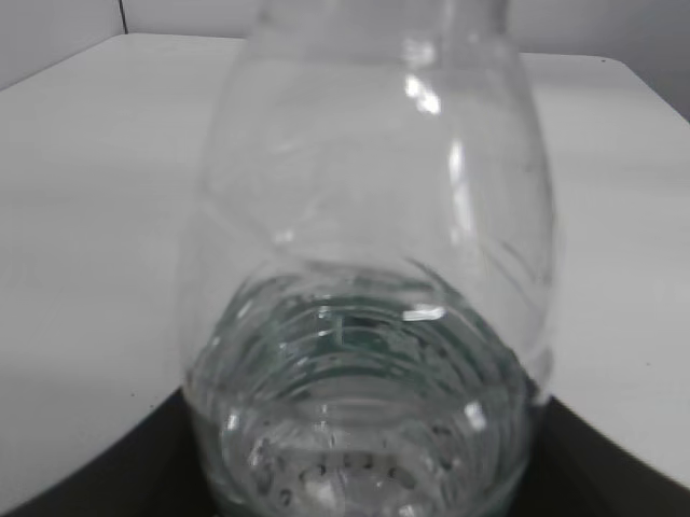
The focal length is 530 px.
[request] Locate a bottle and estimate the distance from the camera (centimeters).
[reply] (367, 270), 28 cm
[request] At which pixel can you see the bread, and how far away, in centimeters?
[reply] Not found
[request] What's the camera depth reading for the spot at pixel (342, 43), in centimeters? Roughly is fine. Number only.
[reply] 55
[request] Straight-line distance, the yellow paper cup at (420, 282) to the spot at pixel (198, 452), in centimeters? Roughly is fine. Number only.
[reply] Not found
